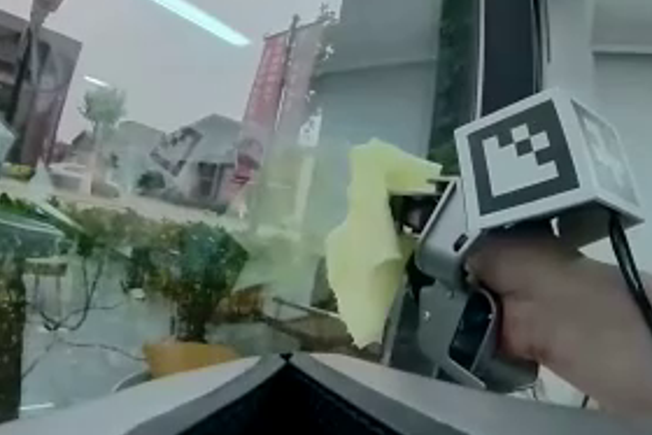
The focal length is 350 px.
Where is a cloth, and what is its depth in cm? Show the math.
Location: (369, 233)
Endpoints: (340, 318), (401, 150)
Apparent size = sqrt((401 - 340)^2 + (318 - 150)^2) = 179 px
Real size: about 15.5 cm
Distance = focal length * real size / apparent size = 350 * 15.5 / 179 = 30.3 cm
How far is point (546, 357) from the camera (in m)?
0.159
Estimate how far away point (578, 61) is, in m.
1.302
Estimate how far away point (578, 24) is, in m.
1.312
